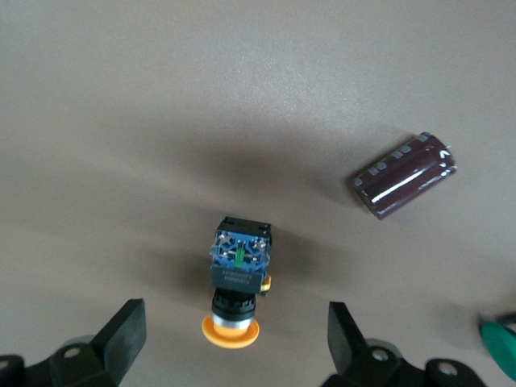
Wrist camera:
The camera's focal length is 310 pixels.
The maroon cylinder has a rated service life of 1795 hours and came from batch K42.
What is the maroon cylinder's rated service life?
1795 hours

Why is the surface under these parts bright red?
It isn't red; it's grey.

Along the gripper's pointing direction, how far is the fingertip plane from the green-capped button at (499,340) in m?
0.035m

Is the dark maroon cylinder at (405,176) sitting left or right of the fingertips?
Right

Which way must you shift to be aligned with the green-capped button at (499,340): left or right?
Right

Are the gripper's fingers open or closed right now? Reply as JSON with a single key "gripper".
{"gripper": "open"}

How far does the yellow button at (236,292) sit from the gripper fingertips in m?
0.035m

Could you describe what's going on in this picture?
A few small parts lie on a plain grey surface, seen from above. There is a dark maroon cylinder, a push-button switch with a yellow-orange cap, and a green round item cut off at the right edge. Two black gripper fingers reach in from the bottom.

